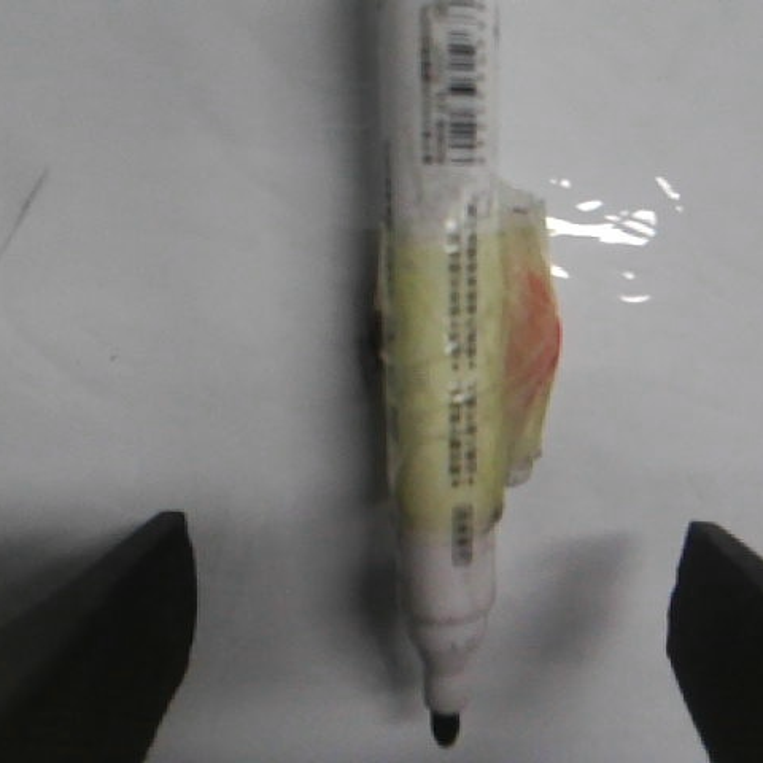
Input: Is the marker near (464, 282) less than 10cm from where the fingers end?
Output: Yes.
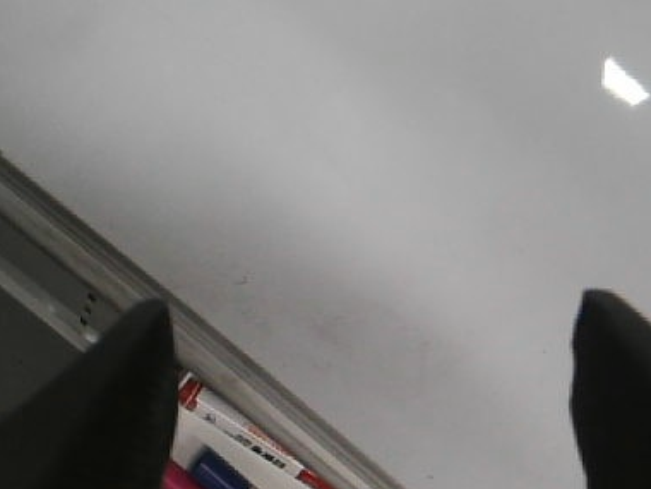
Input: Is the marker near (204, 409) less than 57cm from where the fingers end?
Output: Yes.
